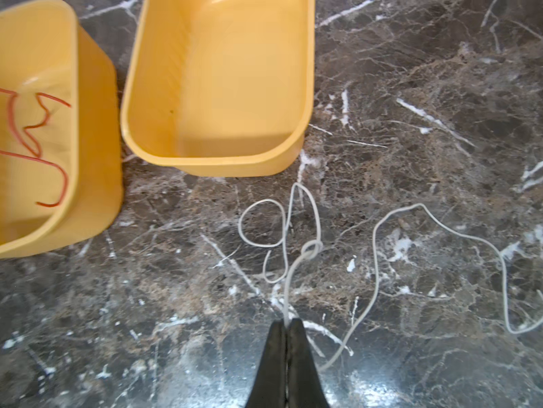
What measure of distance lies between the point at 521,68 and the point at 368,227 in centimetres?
21.9

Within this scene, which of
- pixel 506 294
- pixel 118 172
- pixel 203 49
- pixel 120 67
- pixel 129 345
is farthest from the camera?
pixel 120 67

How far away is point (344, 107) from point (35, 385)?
0.40 meters

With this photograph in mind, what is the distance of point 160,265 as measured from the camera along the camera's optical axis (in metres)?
0.24

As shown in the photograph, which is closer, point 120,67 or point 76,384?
point 76,384

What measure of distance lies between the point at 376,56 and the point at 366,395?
30.7 centimetres

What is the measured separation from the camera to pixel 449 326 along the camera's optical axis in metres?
0.18

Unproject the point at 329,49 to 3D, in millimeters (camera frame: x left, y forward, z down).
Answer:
(-67, 254, -165)

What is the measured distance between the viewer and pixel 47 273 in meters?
0.26

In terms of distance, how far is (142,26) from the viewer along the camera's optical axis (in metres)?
0.22

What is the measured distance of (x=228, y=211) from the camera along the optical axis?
0.24 meters

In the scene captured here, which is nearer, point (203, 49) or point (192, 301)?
point (192, 301)

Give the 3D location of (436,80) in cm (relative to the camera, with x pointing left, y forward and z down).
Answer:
(-17.3, 22.4, -12.0)

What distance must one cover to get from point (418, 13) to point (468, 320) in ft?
0.98

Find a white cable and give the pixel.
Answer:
(286,290)

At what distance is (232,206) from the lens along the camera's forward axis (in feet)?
0.78

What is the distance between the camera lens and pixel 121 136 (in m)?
0.28

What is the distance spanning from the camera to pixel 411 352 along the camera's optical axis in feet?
0.59
